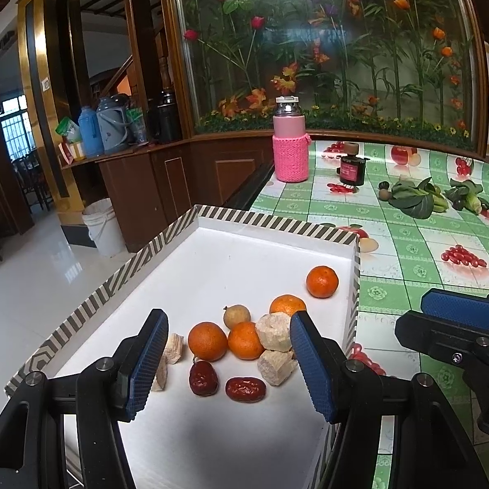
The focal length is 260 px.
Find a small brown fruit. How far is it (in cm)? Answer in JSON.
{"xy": [236, 315], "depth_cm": 20.8}
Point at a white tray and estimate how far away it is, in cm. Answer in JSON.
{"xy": [132, 270], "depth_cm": 25.8}
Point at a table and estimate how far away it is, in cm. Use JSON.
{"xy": [439, 233], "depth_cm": 31.4}
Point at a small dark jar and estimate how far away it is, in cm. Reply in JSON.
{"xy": [352, 168], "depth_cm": 47.1}
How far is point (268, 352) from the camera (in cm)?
17.2
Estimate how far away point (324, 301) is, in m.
0.241
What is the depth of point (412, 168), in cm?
51.8
